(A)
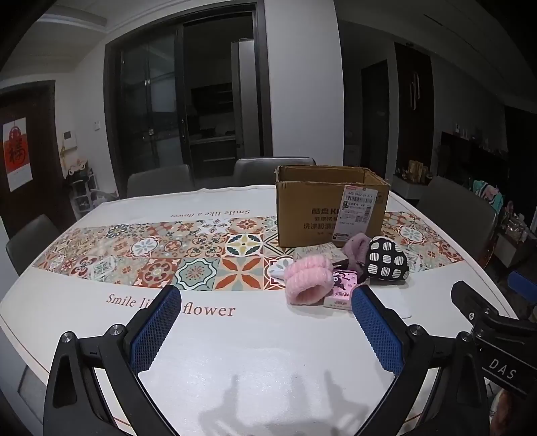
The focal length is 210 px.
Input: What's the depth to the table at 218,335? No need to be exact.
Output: Approximately 265 mm.
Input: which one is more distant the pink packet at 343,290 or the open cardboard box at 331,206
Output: The open cardboard box.
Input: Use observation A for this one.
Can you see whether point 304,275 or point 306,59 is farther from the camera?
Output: Point 306,59.
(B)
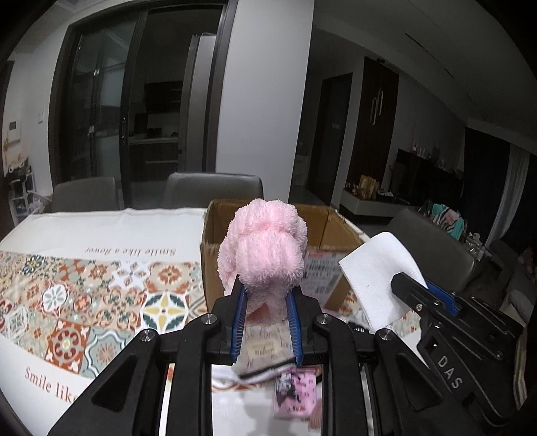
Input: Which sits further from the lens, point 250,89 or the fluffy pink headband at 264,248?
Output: Point 250,89.
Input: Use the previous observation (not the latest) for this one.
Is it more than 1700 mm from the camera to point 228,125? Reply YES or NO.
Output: YES.
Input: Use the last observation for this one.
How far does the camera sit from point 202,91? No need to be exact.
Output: Approximately 1220 mm.
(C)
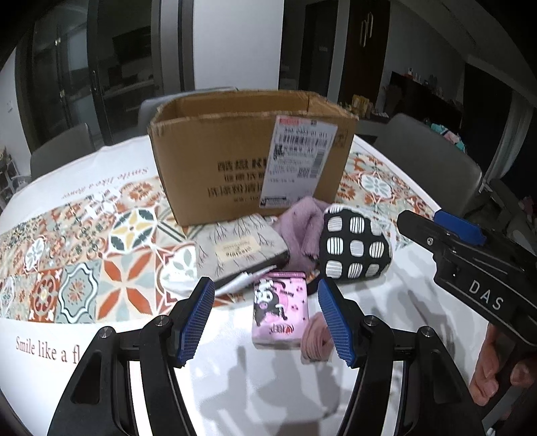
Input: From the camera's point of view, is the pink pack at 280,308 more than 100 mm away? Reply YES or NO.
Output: YES.
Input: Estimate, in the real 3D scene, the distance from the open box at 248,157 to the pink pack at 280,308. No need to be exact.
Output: Approximately 156 mm.
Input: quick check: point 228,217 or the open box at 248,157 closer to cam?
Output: The open box at 248,157.
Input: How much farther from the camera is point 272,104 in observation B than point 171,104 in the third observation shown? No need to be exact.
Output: 1023 mm.
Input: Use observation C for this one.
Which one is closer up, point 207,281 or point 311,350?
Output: Point 207,281.
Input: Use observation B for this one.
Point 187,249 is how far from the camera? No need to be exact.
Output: Approximately 469 mm.
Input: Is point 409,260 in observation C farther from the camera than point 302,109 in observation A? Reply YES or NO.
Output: NO.
